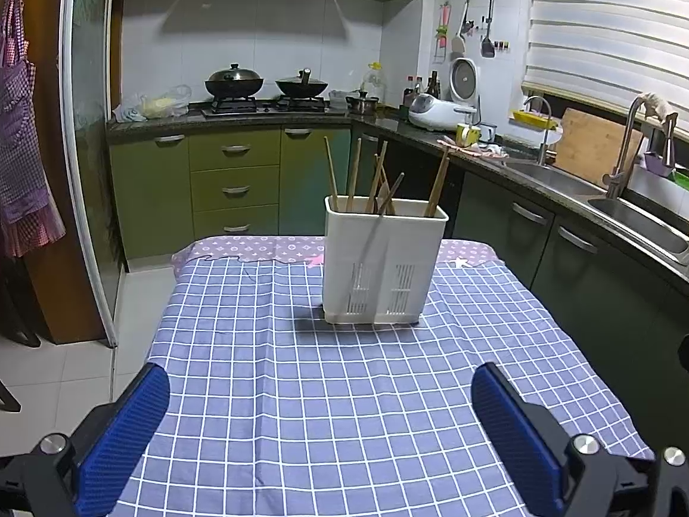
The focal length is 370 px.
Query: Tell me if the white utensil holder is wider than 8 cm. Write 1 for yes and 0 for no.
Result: 1
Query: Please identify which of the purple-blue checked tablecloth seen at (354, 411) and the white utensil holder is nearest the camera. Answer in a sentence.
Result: The purple-blue checked tablecloth is closest.
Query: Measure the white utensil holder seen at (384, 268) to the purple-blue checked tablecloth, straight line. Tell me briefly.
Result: About 17.5 cm, straight-line.
